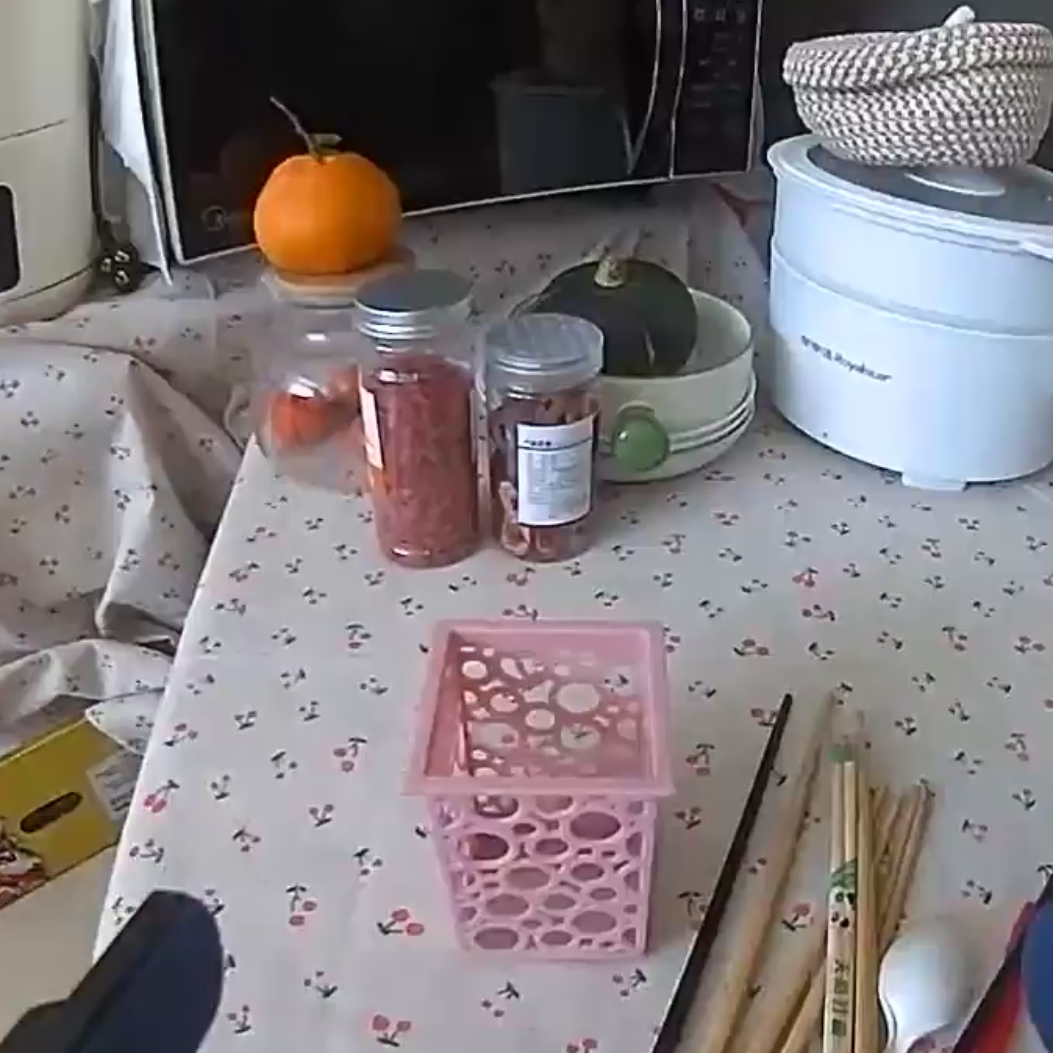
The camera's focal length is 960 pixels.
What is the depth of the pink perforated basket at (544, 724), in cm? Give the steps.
Actual size ≈ 11.0 cm
Edges: (537, 954), (542, 622)
Size in the image = √((542 - 537)² + (954 - 622)²) = 332 px
Distance from the camera = focal length · actual size / size in the image = 960 · 11.0 / 332 = 31.8 cm
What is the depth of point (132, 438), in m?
0.539
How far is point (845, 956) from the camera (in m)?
0.306
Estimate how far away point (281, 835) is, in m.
0.346
